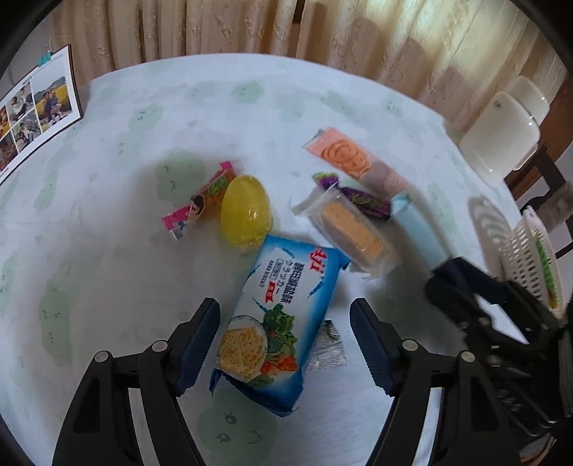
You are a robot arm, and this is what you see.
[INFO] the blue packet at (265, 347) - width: 4 cm
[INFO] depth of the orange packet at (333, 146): 20 cm
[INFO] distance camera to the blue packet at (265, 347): 9 cm
